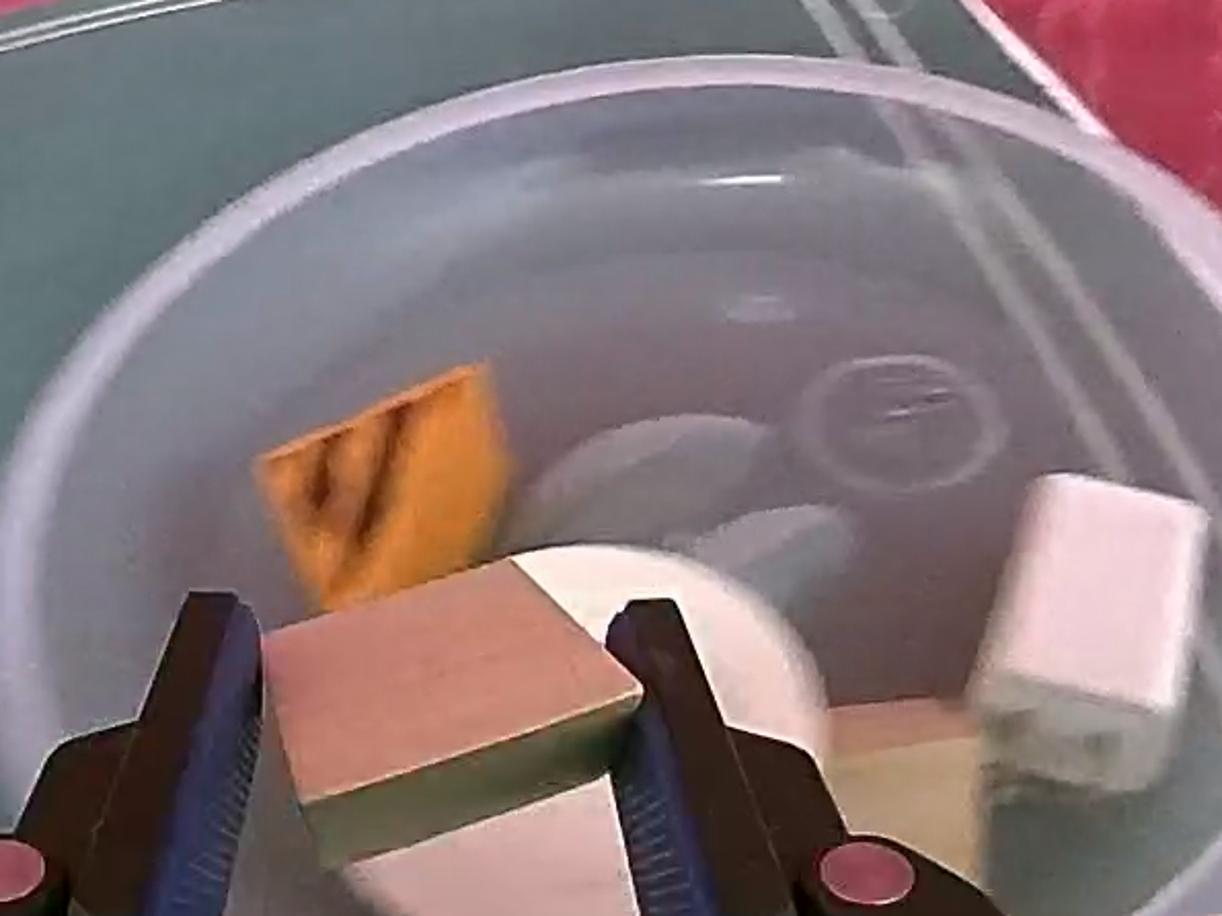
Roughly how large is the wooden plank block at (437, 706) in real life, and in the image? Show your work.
True span: about 3.0 cm
Opposite edges: (285, 757), (605, 651)
Span in pixels = sqrt((605 - 285)^2 + (757 - 651)^2) = 337 px
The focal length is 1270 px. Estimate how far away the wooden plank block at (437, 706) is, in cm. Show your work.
Distance = focal length * true span / span in pixels = 1270 * 3.0 / 337 = 11.3 cm
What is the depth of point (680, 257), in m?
0.265
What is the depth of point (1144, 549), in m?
0.161
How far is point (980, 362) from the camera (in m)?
0.228
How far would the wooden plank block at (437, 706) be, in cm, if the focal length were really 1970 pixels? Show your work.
Distance = focal length * true span / span in pixels = 1970 * 3.0 / 337 = 17.5 cm
